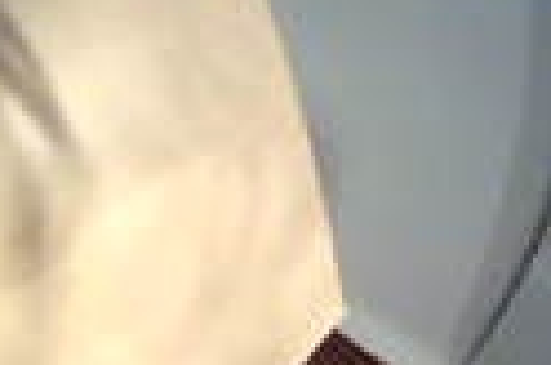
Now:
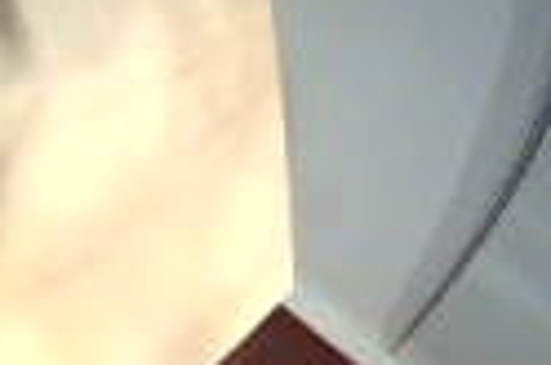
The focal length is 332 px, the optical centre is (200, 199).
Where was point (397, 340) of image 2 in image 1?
[464, 361]
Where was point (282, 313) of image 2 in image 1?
[343, 344]
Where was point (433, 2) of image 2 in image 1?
[452, 10]
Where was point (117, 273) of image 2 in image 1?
[171, 317]
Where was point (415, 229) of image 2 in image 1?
[470, 242]
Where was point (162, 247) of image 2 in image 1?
[211, 289]
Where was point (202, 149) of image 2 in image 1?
[240, 195]
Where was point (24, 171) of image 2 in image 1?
[82, 232]
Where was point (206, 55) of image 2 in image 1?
[234, 111]
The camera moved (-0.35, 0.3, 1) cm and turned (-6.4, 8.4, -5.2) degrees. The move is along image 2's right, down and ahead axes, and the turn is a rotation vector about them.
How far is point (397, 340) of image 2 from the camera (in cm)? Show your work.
Same point in image 1: (464, 361)
Lens distortion: too large to triangulate
Depth ≈ 107.1 cm
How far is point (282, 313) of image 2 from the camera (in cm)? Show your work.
Same point in image 1: (343, 344)
Lens distortion: too large to triangulate
Depth ≈ 140.9 cm
